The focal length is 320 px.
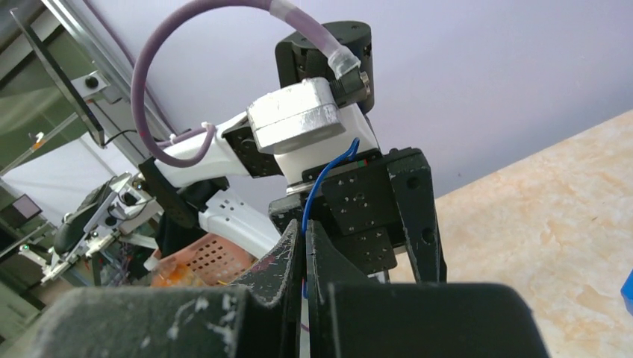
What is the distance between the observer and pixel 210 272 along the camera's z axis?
84.9 cm

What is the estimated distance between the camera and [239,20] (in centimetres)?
60.9

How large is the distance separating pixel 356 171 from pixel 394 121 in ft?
1.73

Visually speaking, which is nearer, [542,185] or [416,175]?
[416,175]

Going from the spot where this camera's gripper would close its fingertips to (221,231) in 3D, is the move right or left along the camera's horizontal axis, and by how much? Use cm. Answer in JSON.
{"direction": "left", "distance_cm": 13.8}

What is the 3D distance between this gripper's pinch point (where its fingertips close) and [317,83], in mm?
70

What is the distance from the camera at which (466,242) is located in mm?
552

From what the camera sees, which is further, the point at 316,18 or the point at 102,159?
the point at 102,159

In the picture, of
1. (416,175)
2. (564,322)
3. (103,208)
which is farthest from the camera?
(103,208)

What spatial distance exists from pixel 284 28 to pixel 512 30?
0.42 meters

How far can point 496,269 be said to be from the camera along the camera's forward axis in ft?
1.57

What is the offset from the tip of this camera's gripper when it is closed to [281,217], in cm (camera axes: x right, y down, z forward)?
(-1.6, 0.1, 4.0)

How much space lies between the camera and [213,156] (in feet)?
1.22

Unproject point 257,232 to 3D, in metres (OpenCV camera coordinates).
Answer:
(-0.086, 0.074, 0.470)

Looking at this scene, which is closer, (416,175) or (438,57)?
(416,175)

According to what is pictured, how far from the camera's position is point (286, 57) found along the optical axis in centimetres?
24.0

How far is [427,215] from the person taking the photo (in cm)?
17.8

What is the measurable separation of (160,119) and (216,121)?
0.387ft

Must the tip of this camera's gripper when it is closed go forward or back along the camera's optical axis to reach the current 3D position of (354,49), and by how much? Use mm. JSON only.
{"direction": "forward", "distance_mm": 61}

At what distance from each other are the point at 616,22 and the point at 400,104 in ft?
1.27

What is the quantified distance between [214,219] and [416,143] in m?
0.45

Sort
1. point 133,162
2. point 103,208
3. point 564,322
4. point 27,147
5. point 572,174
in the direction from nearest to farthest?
point 564,322
point 572,174
point 103,208
point 133,162
point 27,147

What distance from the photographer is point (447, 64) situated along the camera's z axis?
2.034 ft

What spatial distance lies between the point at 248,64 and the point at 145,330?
675mm

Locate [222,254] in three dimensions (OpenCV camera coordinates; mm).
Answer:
(-244, 189, 829)

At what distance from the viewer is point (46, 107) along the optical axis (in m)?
3.13

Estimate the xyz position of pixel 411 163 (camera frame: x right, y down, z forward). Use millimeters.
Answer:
(51, -10, 175)
